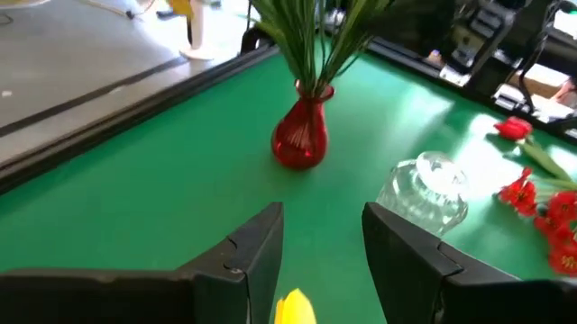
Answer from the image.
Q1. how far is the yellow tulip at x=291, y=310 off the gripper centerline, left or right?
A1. left by 1.0 cm

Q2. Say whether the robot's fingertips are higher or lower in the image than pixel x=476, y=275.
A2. higher

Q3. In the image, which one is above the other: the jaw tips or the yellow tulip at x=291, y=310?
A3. the jaw tips

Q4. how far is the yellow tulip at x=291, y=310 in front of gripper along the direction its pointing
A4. roughly 6.9 cm

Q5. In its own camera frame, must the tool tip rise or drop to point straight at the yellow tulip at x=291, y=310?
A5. down

